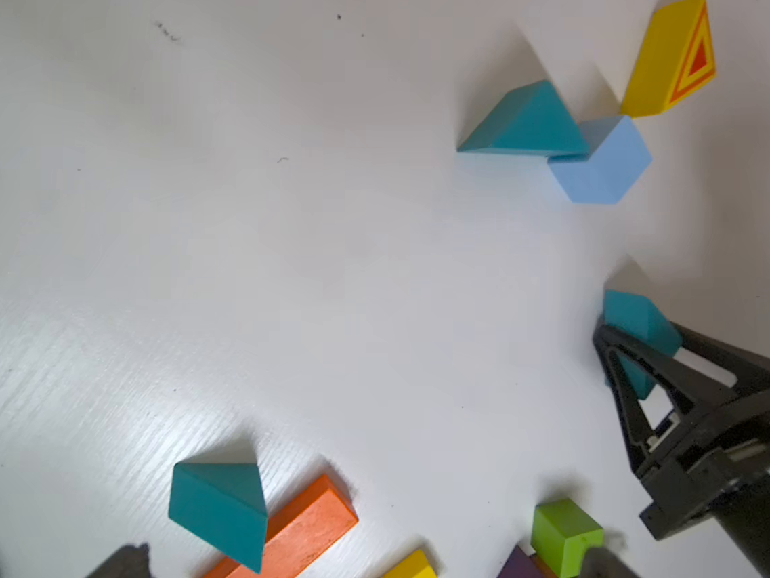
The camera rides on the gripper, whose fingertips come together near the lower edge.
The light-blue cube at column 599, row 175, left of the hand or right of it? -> Right!
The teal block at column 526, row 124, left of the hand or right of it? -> Right!
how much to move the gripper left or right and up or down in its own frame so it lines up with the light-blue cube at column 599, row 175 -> 11.4 centimetres right, 4.4 centimetres up.
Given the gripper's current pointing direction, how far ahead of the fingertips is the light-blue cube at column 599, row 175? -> Approx. 16.4 centimetres.
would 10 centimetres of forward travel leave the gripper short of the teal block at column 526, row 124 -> Yes.
